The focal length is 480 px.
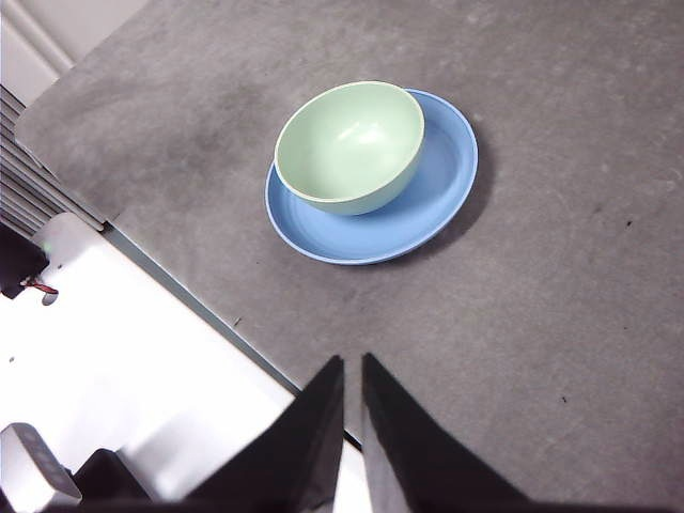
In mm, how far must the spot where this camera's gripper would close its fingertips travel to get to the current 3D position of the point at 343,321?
274

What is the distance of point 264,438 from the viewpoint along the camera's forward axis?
0.083 m

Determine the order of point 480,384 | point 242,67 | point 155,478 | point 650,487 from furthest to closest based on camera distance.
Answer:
point 242,67, point 155,478, point 480,384, point 650,487

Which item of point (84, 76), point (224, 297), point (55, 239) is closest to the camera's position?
point (224, 297)

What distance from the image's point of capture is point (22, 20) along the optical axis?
3.963 ft

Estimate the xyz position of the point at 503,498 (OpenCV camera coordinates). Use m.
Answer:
(0.021, 0.033, 0.066)

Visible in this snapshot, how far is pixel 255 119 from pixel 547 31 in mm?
323

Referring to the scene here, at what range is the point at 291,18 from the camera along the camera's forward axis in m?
0.633

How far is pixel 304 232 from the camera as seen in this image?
1.461 ft

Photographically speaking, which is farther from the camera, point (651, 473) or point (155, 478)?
point (155, 478)

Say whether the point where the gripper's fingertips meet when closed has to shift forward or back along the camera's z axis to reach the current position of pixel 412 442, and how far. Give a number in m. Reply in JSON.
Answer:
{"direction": "back", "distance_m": 0.043}

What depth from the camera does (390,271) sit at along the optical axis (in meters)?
0.406

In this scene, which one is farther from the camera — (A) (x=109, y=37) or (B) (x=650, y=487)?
(A) (x=109, y=37)

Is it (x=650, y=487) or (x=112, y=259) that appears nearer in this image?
(x=650, y=487)

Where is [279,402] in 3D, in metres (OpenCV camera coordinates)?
(-0.056, 0.115, 0.378)

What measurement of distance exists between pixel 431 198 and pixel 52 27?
1305 millimetres

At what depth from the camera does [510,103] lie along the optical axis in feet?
1.511

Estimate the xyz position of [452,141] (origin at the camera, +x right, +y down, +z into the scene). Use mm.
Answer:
(93, -104, 442)

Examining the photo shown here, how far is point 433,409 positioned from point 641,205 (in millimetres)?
224

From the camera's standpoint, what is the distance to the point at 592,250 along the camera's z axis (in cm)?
36.7

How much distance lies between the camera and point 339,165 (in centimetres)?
46.4

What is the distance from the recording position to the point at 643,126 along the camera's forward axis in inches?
16.03

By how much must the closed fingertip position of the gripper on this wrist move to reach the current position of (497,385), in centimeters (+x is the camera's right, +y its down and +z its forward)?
(10.2, 6.2, 21.6)

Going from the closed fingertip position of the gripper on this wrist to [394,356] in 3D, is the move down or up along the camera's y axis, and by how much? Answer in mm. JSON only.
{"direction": "down", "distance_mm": 48}

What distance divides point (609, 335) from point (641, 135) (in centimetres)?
18.1

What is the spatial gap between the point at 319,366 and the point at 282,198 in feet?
0.550

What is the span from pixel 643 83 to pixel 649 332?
235 mm
